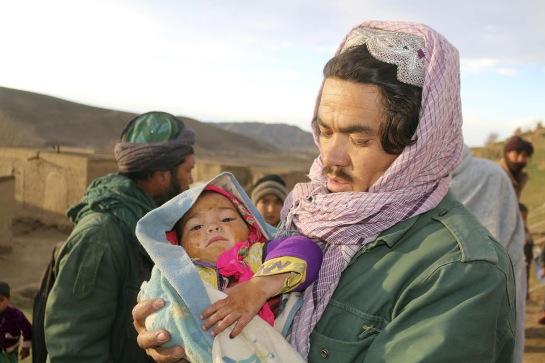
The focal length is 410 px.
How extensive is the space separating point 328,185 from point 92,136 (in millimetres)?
28004

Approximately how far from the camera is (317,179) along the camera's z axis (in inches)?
75.5

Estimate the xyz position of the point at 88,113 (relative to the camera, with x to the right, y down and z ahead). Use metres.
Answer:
(-13.88, -5.13, 31.03)

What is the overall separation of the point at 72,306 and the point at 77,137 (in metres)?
26.6

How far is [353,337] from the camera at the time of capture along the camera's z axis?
145 centimetres

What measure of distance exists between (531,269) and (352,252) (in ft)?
32.4

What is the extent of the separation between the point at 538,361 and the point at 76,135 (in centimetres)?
2684

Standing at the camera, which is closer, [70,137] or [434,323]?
[434,323]

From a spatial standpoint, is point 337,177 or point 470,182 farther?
point 470,182

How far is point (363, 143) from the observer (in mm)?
1645

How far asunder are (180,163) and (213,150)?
27.8 meters

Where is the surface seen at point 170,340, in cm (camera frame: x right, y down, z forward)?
(-38, 60, 155)

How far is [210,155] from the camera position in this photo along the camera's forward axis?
70.4 feet

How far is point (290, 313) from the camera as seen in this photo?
5.34 ft

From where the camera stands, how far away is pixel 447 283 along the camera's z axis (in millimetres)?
1301

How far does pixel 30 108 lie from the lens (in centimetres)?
2728

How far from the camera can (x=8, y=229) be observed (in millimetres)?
7988

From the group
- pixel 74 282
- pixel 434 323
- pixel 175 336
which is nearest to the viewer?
pixel 434 323

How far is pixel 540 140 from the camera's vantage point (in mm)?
19156

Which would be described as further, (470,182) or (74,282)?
(470,182)

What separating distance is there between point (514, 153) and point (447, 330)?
4.42 meters

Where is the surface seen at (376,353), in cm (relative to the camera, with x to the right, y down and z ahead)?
(34, 56, 133)

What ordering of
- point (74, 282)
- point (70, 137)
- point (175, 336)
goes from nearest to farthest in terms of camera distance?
point (175, 336)
point (74, 282)
point (70, 137)
